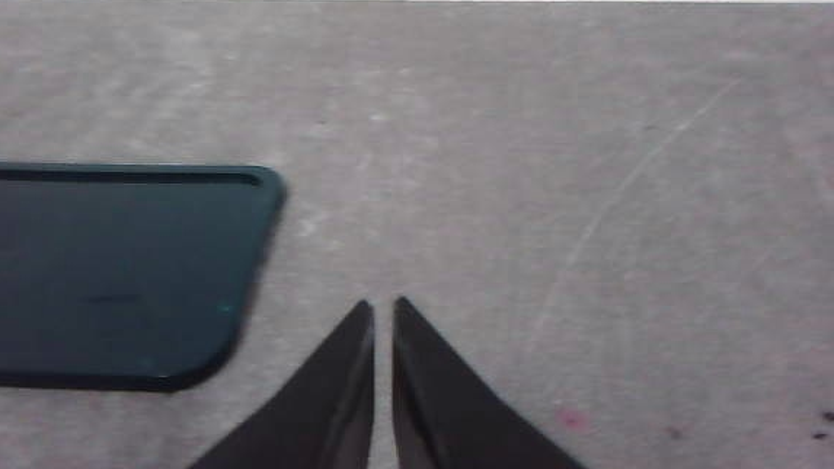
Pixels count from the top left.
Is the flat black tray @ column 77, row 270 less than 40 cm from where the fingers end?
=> yes
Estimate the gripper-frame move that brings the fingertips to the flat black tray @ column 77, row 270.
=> left: 15.0 cm; down: 9.5 cm; forward: 18.1 cm
